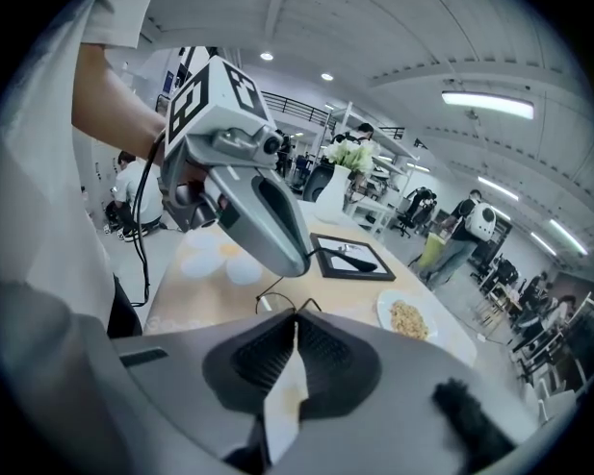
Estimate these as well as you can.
> Does the spot at (353, 205) or the spot at (234, 117) sit farther from the camera?
The spot at (353, 205).
> Does the spot at (349, 196) or the spot at (289, 244) sit farther from the camera?
The spot at (349, 196).
> Does the spot at (320, 288) or the spot at (274, 300) sit farther from the camera?
The spot at (320, 288).
> Could you estimate how far the spot at (364, 327) is from the camera, in cm?
7.0 centimeters.
